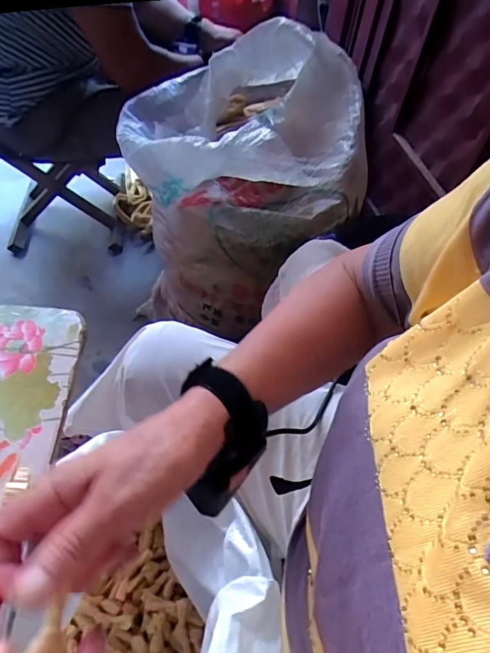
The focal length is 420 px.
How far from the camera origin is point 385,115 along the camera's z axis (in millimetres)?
1129

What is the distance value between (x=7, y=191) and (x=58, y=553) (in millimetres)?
1365

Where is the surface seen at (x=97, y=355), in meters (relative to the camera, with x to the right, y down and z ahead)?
(-0.350, 0.070, 0.993)

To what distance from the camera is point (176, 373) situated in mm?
449

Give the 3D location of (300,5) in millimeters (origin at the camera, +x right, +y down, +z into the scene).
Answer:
(192, -1107, 1449)

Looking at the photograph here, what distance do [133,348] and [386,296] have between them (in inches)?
11.40

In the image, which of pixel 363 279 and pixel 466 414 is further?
pixel 363 279

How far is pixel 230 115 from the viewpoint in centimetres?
80.6

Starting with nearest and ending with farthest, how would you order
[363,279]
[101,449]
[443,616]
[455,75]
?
[443,616], [101,449], [363,279], [455,75]

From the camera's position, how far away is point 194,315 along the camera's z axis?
95.5cm

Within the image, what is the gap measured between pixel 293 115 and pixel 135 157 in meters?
0.29

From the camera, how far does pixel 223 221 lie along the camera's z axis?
0.71 m

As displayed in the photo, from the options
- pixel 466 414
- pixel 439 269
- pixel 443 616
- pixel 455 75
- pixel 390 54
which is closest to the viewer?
pixel 443 616

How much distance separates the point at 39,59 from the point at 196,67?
12.25 inches

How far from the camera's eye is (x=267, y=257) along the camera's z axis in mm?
794

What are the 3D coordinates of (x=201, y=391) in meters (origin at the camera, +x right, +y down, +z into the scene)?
(-0.028, 0.041, 0.267)

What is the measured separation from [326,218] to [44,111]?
0.64m

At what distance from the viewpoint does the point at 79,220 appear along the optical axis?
3.894 ft

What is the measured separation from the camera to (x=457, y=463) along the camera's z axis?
0.610 feet

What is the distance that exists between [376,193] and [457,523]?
1.12 meters

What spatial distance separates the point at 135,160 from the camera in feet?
2.18

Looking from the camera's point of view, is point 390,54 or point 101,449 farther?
point 390,54

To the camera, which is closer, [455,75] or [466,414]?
[466,414]
